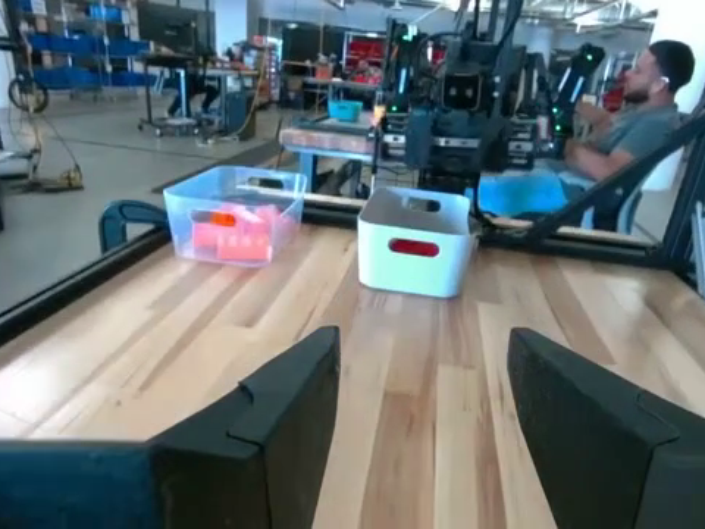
Operator: Which one's nearer, pixel <332, 56> or pixel <125, 225>?
Robot: pixel <125, 225>
Operator: Pixel <630, 338> — depth, in inches?
Robot: 19.4 inches
Operator: How far does the camera sit from pixel <350, 53>, in inches?
Robot: 159.9 inches
Operator: What's the distance from my viewpoint to pixel <481, 231>, in inches?
Robot: 28.9 inches
Operator: What's the depth of pixel <544, 390> in this frame, in inches?
Robot: 3.4 inches
Operator: Distance of pixel <11, 212> from the lens, in inches?
Robot: 121.7 inches
